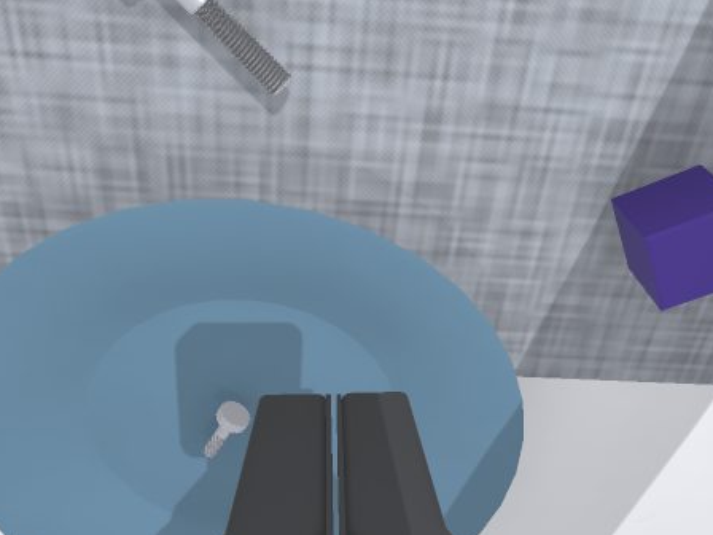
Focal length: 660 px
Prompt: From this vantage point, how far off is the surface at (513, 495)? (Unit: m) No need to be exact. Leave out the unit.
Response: 0.29

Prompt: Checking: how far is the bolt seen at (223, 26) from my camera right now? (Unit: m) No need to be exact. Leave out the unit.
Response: 0.17

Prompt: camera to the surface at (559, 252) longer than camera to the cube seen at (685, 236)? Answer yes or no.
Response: Yes

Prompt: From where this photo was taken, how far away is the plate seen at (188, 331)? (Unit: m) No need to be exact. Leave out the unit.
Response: 0.23

